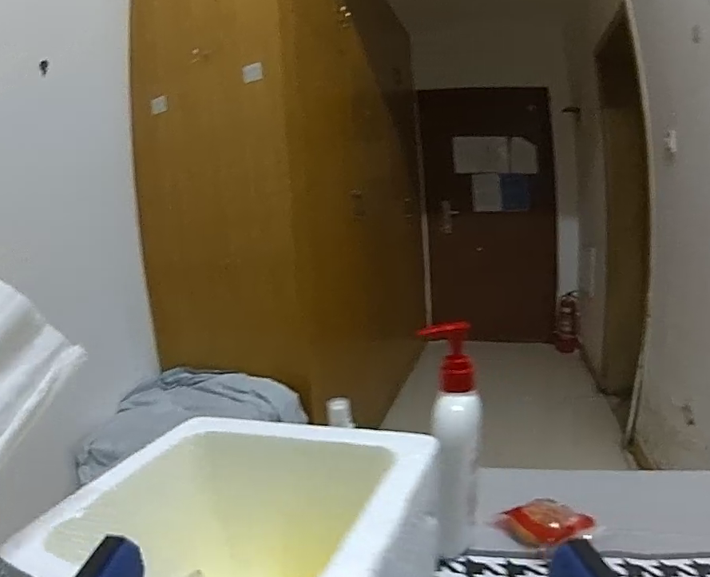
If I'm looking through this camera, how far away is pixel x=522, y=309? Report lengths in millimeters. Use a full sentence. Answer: Pixel x=522, y=309 appears at a camera distance of 3729 millimeters.
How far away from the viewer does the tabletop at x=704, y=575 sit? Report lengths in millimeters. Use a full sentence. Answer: From the viewpoint of this photo, the tabletop at x=704, y=575 is 283 millimeters away.
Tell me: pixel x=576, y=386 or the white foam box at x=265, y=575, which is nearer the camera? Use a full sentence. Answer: From the camera's viewpoint, the closer of pixel x=576, y=386 and the white foam box at x=265, y=575 is the white foam box at x=265, y=575.
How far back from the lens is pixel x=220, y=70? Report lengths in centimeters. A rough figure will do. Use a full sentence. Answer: Pixel x=220, y=70 lies at roughly 143 centimeters from the camera.
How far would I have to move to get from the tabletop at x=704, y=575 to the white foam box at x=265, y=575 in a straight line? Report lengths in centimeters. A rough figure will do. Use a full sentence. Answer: distance from the tabletop at x=704, y=575 to the white foam box at x=265, y=575 is roughly 37 centimeters
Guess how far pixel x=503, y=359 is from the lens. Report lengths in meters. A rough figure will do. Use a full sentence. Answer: The camera is separated from pixel x=503, y=359 by 3.36 meters.
